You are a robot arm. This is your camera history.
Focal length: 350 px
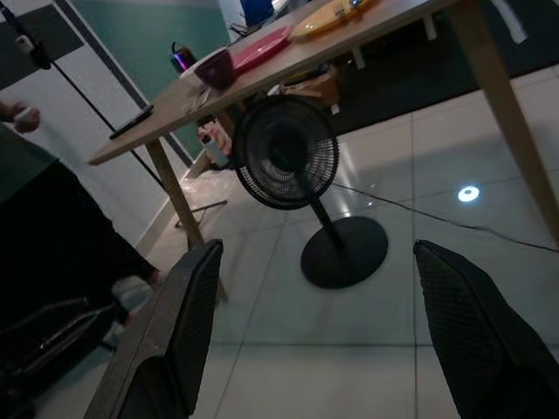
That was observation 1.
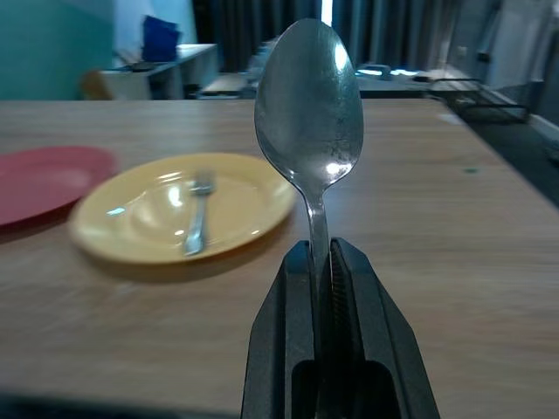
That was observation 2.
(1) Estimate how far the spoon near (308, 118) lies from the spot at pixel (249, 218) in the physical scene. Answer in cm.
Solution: around 16.2 cm
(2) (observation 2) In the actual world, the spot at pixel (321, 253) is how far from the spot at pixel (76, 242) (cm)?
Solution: around 24.9 cm
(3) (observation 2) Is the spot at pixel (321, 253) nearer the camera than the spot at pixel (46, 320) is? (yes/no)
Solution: yes
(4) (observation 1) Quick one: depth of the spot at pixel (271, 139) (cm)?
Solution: around 97.7 cm
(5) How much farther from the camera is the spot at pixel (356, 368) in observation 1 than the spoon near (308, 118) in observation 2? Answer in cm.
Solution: 80.1 cm
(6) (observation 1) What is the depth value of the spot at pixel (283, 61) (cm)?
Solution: around 73.9 cm
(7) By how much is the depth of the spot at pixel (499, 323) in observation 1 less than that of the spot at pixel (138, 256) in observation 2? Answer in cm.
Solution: 17.7 cm
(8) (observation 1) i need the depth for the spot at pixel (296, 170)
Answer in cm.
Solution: around 100.1 cm
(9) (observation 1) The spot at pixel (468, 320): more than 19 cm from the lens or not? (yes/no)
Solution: no
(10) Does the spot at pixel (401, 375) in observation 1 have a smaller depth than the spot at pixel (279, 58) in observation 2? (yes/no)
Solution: no
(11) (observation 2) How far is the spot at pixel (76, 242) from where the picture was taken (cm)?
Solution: around 27.9 cm
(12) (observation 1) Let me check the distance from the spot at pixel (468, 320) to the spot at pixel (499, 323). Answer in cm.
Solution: around 0.7 cm
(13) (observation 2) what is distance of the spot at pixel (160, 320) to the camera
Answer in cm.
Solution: around 21.0 cm
